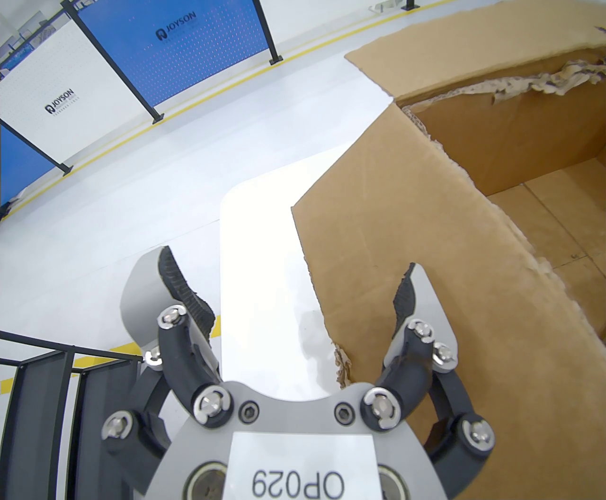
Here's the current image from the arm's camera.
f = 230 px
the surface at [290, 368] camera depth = 25 cm
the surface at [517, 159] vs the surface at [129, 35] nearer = the surface at [517, 159]
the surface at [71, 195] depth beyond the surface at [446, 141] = 197 cm
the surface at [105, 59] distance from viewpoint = 189 cm
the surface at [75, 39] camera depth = 171 cm
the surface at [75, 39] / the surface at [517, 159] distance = 318 cm
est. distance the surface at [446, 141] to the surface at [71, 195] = 313 cm
